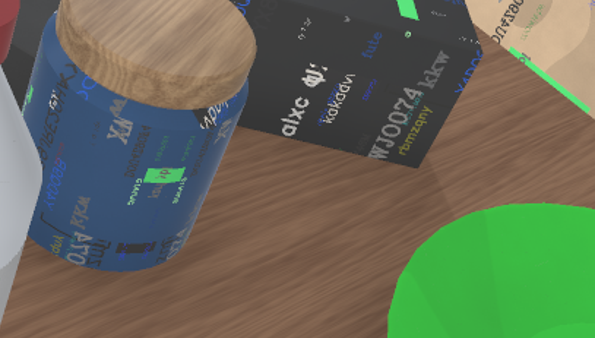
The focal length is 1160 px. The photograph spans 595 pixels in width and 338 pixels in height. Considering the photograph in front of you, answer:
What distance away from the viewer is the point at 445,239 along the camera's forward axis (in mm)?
511

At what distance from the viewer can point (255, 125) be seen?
21.93 inches

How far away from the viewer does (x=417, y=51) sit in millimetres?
537

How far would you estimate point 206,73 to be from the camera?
1.318ft

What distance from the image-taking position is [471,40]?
54.6 cm

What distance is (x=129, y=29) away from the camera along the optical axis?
40.5 centimetres
